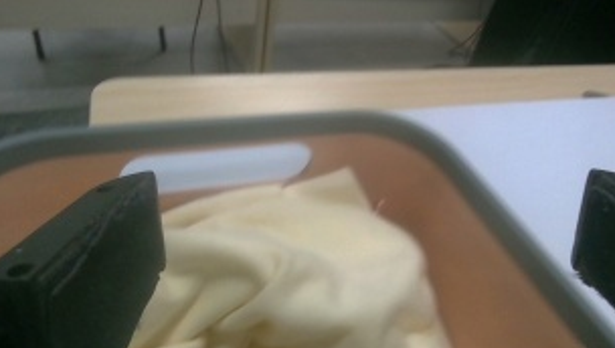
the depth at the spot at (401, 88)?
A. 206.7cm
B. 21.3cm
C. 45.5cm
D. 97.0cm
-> C
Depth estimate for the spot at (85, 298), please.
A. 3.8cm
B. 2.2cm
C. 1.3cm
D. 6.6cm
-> D
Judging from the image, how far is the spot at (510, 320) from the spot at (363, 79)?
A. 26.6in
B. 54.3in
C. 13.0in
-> C
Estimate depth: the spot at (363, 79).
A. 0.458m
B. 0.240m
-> A
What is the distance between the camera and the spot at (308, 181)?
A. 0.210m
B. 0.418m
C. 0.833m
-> A
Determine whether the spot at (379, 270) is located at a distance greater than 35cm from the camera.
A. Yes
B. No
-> B
